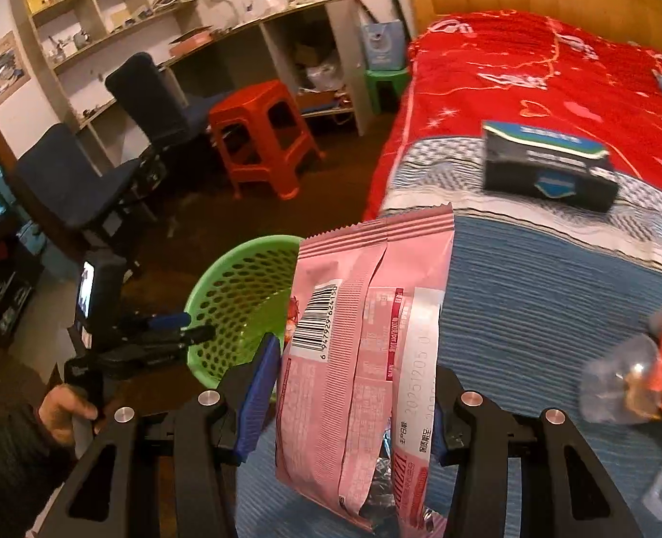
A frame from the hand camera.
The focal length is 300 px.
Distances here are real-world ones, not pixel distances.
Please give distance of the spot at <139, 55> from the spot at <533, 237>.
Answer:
~141.0 centimetres
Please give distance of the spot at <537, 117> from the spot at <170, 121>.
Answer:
~143.5 centimetres
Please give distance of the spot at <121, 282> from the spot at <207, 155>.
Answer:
~138.1 centimetres
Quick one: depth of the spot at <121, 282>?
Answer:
~20.3 centimetres
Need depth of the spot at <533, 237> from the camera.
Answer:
~23.5 centimetres
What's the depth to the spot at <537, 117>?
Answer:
~37.0 centimetres
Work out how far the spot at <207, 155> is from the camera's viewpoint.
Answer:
~136.0 centimetres
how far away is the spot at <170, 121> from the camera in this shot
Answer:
~114.3 centimetres
